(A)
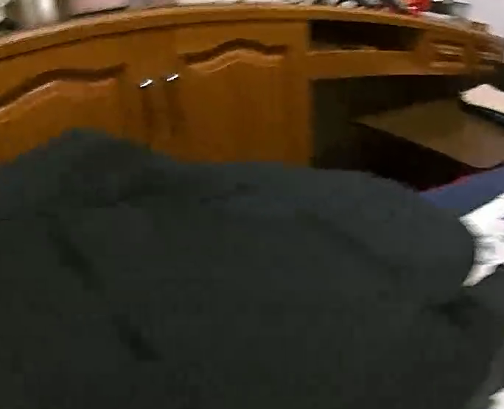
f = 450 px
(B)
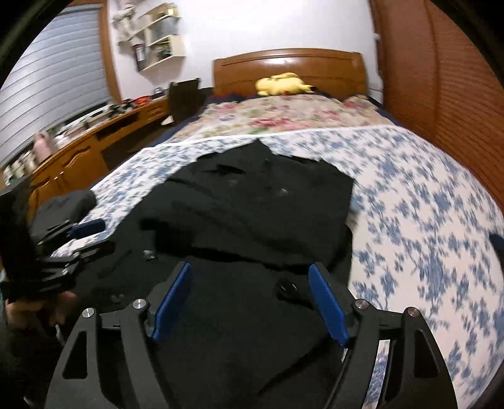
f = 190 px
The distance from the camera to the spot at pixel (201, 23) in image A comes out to 786 mm.
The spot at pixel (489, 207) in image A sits 500 mm from the camera.
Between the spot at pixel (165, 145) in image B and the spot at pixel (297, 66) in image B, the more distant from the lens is the spot at pixel (297, 66) in image B.
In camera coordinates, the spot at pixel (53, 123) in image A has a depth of 685 mm.
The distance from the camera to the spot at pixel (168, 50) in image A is 771 mm.
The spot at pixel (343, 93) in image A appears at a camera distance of 1213 mm.
